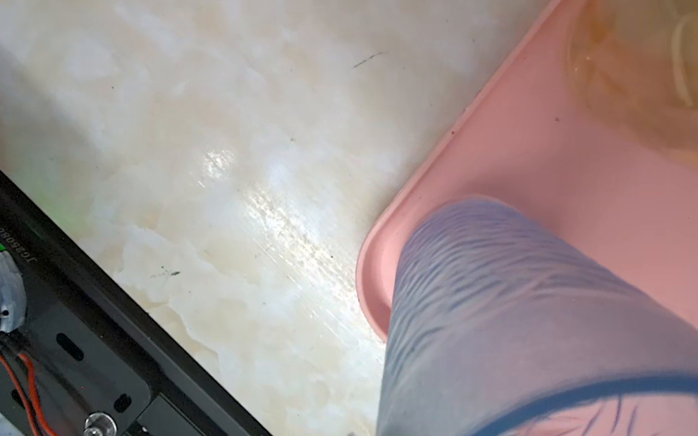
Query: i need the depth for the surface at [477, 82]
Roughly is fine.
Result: About 0.19 m.
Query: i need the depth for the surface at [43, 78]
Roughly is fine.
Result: About 0.22 m.
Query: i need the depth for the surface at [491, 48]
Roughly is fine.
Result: About 0.19 m.
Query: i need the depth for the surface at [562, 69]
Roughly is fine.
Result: About 0.18 m.
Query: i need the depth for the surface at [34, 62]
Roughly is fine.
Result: About 0.22 m.
